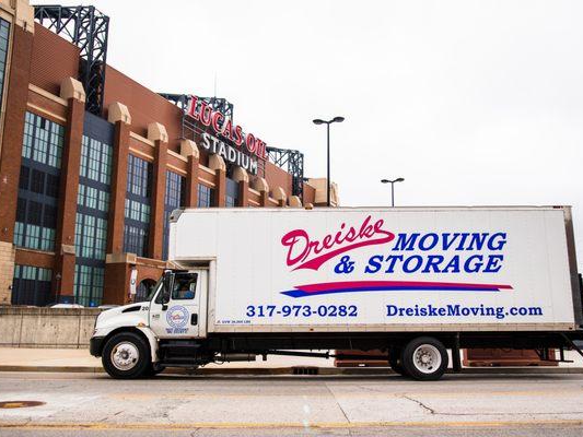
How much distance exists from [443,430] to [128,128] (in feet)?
193

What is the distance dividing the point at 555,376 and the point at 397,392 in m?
6.41

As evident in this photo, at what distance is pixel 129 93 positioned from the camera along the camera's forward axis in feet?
213

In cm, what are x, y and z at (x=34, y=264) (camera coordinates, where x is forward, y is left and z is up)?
(4962, 2245, -406)

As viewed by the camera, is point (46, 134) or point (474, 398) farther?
point (46, 134)

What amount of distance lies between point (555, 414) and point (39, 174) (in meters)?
51.6

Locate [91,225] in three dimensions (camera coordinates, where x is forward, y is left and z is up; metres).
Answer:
(57.14, 20.14, -0.72)

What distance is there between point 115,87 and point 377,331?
5604 cm

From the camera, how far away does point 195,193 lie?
72.3m

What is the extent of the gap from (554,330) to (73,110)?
5033 cm

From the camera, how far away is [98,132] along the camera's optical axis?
58355mm

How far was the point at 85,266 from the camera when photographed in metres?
55.7

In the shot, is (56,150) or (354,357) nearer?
(354,357)

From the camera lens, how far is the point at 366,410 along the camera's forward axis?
28.8ft

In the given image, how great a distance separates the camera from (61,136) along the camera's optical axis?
54276 mm

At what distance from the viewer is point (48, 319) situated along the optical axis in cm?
2374

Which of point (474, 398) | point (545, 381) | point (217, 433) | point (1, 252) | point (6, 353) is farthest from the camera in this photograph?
point (1, 252)

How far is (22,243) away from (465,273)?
4500cm

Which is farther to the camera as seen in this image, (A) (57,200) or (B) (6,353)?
(A) (57,200)

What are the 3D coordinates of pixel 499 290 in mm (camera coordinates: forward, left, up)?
(14067, -5176, -1784)

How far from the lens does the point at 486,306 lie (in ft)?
45.9

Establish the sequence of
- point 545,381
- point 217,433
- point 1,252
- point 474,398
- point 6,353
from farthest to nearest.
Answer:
point 1,252
point 6,353
point 545,381
point 474,398
point 217,433

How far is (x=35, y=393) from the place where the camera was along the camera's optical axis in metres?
10.6
